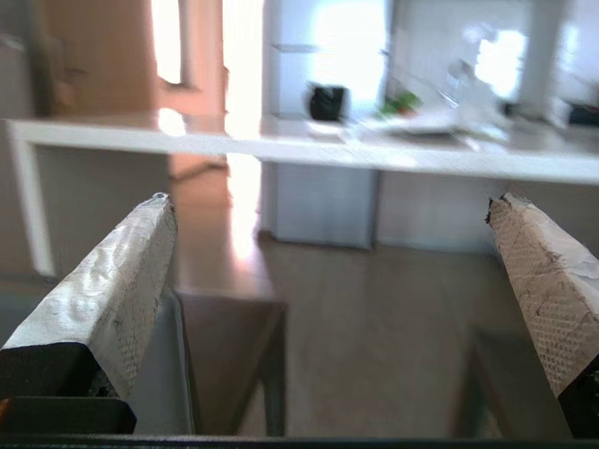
<question>Identify whichever of pixel (569,86) and the counter at pixel (335,149) lies farther from the camera.</question>
<answer>pixel (569,86)</answer>
<question>For the log: distance between the counter at pixel (335,149) and pixel (569,86)? Measure in feet. A rough figure will do. Number only.</question>
<answer>7</answer>
<question>Which one is deeper in the image, pixel (278,239) or pixel (381,427)?</question>
<answer>pixel (278,239)</answer>
<question>Between pixel (99,197) and pixel (0,158), which is further from where the shot was taken?</question>
<answer>pixel (0,158)</answer>
<question>Which of pixel (301,399) or pixel (324,42) is the shorter distance from the camera?</question>
<answer>pixel (301,399)</answer>
<question>Please compute the straight-line distance between pixel (99,197) and pixel (381,427). Measure in feet. A rough figure will do. Number only.</question>
<answer>3</answer>
